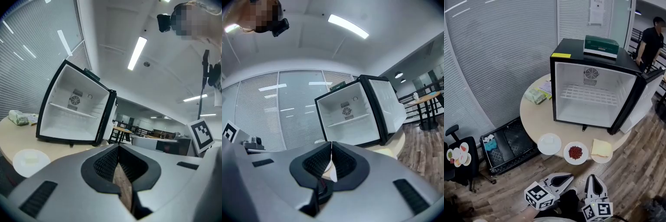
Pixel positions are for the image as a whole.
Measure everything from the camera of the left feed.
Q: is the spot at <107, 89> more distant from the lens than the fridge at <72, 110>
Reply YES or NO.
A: YES
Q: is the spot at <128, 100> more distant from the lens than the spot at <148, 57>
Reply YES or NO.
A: YES
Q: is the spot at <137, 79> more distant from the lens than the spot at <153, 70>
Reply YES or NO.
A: YES
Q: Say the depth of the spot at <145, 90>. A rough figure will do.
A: about 3.1 metres
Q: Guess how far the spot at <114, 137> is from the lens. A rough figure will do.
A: about 2.9 metres
